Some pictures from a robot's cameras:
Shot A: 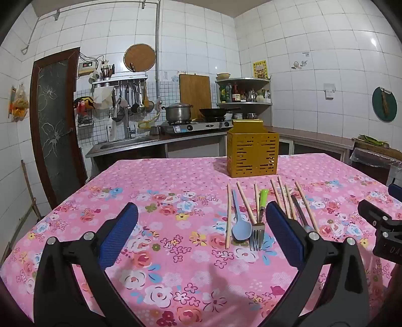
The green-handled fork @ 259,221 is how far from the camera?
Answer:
Around 9.9 inches.
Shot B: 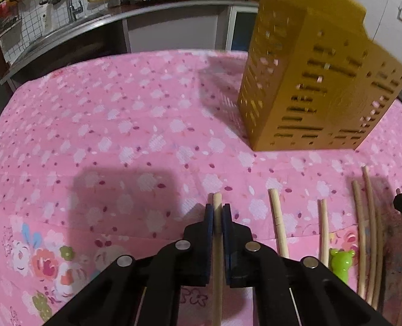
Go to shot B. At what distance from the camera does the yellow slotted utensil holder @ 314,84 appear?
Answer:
Around 4.1 inches.
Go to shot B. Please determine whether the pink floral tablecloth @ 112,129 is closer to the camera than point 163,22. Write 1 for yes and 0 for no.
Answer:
1
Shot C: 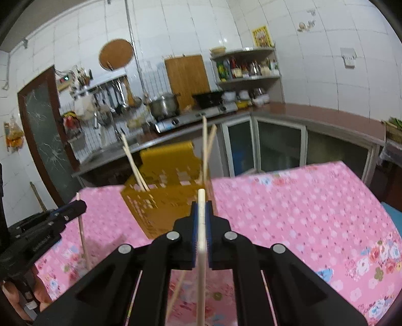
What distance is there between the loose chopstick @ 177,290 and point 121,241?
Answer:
Around 7.1 inches.
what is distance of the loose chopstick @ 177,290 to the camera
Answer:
Around 7.2 inches.
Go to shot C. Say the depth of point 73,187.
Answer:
Around 52.2 inches.
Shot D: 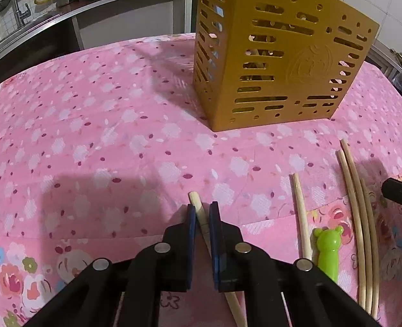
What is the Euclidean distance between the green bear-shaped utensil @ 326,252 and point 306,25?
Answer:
Around 6.1 inches.
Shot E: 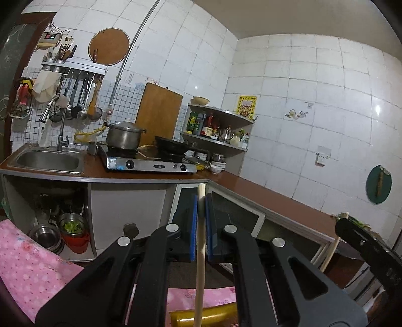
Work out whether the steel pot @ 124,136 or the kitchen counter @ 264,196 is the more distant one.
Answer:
The kitchen counter.
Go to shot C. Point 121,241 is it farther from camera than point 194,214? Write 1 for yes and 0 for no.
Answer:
1
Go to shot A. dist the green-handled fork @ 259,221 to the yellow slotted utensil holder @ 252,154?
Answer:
Around 9.0 inches.
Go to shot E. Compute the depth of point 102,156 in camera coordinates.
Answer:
Around 34.4 inches.
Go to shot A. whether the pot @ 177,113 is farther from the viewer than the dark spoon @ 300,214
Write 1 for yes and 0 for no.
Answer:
1
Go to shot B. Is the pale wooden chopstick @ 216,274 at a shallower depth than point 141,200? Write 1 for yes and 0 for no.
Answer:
1
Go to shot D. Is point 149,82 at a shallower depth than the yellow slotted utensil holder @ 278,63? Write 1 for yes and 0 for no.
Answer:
0
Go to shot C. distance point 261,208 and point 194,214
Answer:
Around 10.1 inches.
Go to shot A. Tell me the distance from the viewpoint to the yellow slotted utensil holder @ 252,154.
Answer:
Around 17.1 inches.
